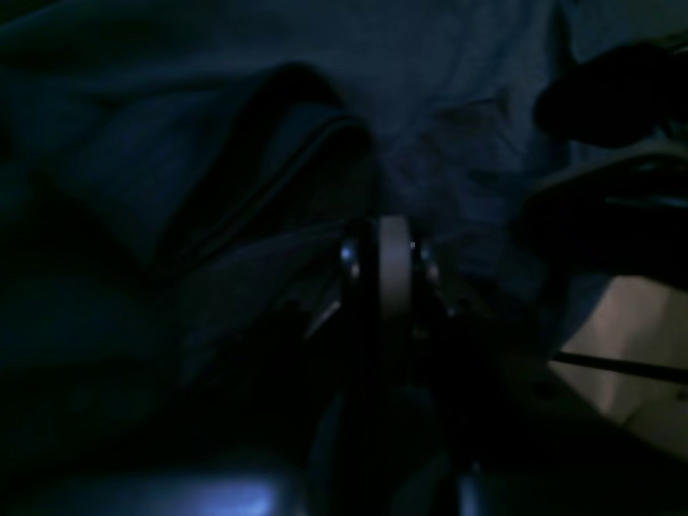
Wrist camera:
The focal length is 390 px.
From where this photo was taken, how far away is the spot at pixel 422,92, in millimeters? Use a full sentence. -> The range from the camera to the spot at pixel 422,92 is 185 mm.
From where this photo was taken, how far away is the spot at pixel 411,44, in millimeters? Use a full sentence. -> The range from the camera to the spot at pixel 411,44 is 186 mm.
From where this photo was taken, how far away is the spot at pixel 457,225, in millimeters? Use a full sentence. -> The range from the camera to the spot at pixel 457,225 is 182 mm.
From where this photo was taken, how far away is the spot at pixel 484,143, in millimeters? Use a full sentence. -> The range from the camera to the spot at pixel 484,143 is 195 mm.
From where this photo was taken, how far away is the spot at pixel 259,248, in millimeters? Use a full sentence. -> The range from the camera to the spot at pixel 259,248 is 143 mm.
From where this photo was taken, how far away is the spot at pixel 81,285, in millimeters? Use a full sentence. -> The range from the camera to the spot at pixel 81,285 is 125 mm.
